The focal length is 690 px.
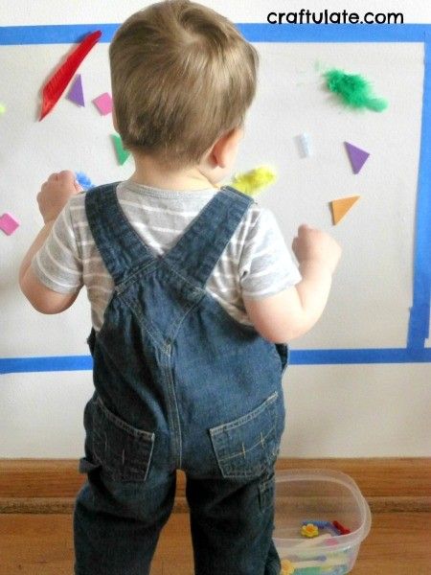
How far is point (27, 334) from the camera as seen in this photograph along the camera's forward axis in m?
1.15

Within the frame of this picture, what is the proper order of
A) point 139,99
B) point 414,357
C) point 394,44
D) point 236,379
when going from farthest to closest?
1. point 414,357
2. point 394,44
3. point 236,379
4. point 139,99

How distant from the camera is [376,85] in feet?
3.31

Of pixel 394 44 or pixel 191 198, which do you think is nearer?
pixel 191 198

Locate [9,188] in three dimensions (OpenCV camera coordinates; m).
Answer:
(-0.32, -0.15, 1.06)

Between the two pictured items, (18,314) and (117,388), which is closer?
(117,388)

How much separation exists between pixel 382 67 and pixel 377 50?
0.03 metres

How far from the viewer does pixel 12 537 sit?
4.12ft

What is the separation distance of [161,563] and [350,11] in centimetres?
94

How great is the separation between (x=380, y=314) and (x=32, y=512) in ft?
2.44

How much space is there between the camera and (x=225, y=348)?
806 mm

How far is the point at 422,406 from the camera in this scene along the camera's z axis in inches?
48.3

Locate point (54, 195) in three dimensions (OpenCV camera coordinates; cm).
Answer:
(-22, -12, 93)

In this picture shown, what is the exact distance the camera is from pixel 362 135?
3.38 feet

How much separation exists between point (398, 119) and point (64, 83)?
0.49 metres

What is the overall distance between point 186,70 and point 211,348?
0.31 m

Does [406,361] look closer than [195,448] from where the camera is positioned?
No

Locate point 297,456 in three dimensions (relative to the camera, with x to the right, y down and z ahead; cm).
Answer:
(15, 31, 128)

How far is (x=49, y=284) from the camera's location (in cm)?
81

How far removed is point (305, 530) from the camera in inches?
48.3

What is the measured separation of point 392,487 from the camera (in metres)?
1.29

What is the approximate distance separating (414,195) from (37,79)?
0.59 metres

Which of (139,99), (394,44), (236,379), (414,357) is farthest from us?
(414,357)
